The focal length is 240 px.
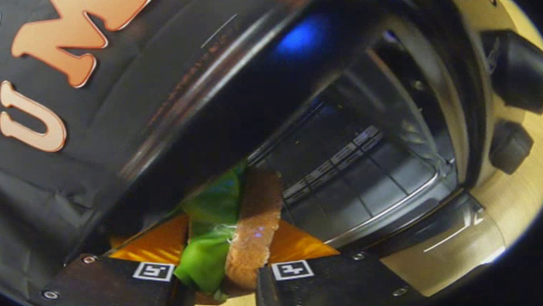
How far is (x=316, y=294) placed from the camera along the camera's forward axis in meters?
0.058

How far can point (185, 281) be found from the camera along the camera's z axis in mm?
69

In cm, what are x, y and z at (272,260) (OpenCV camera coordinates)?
(0.3, 4.9, 8.5)

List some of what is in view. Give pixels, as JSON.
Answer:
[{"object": "light wooden table", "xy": [530, 181]}, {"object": "black toaster oven", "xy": [333, 30]}, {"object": "toy sandwich", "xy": [232, 225]}]

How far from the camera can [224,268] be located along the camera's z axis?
0.273 ft

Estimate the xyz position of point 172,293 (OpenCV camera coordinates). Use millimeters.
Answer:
(-27, 52, 57)

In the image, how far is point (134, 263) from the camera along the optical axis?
6.5cm

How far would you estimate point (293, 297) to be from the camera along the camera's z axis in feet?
0.188

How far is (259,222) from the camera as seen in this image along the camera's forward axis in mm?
94

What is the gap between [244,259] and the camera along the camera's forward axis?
83 mm

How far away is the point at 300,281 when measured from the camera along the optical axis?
0.216ft
